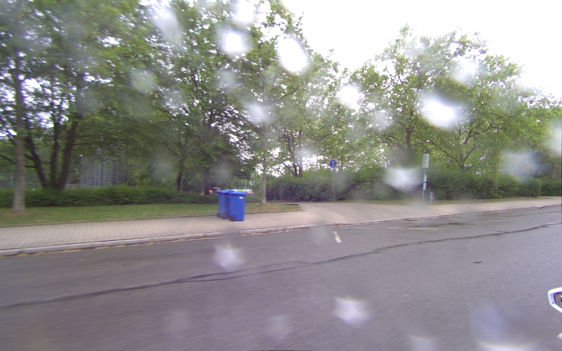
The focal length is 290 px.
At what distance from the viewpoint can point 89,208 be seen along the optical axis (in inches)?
442

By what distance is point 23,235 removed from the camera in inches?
288

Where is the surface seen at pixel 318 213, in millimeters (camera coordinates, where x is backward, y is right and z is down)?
(-12643, 1568, 1519)

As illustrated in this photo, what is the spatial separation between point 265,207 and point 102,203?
7448 mm

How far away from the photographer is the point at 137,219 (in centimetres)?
1001

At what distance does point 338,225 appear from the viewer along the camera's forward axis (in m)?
10.5

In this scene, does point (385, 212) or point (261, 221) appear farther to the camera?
point (385, 212)

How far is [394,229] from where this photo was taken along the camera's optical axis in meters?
9.31

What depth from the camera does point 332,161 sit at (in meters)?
21.0

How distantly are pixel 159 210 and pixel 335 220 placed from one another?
275 inches

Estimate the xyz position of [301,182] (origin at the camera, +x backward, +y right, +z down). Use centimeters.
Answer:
(-2384, 150, 39)

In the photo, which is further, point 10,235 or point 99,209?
point 99,209

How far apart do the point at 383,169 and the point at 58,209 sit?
63.3 feet

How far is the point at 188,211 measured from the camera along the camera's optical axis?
1182 cm

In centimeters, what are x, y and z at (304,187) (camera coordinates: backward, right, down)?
(-2335, 176, 75)

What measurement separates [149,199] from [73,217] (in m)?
5.02

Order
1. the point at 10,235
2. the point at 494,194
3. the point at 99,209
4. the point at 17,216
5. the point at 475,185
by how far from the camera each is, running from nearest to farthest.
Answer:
the point at 10,235, the point at 17,216, the point at 99,209, the point at 475,185, the point at 494,194

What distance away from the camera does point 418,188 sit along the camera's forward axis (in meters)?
22.7

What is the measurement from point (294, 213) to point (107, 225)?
22.5 ft

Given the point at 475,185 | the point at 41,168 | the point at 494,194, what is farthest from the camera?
the point at 494,194

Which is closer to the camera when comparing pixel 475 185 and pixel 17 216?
pixel 17 216

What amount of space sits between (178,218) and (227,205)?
1835 millimetres

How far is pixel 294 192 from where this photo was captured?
2460cm
